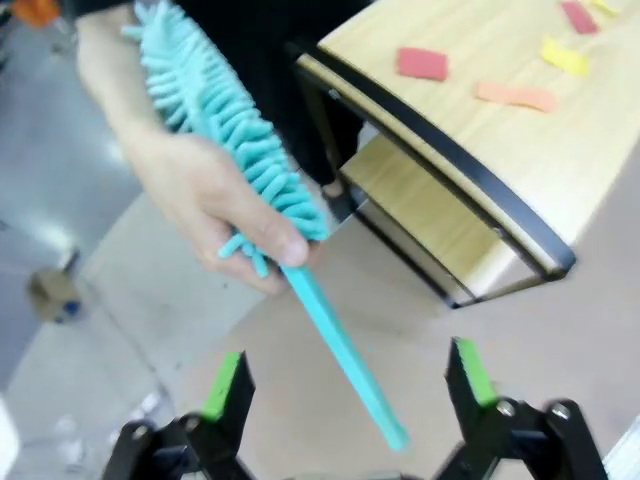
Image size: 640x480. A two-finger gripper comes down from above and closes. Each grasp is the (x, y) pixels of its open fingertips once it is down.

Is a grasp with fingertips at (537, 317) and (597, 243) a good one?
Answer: No

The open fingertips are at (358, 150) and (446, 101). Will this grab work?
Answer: Yes

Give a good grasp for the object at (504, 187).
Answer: [[401, 157], [440, 118]]

